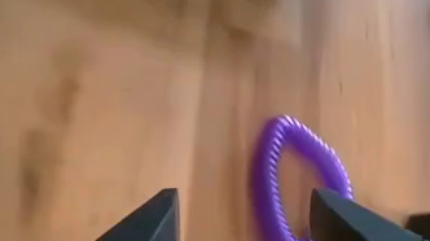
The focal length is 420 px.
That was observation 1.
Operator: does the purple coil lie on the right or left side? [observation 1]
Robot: right
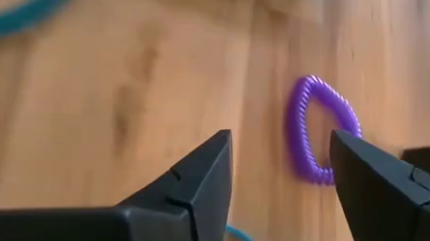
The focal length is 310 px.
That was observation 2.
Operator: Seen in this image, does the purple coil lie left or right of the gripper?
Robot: right
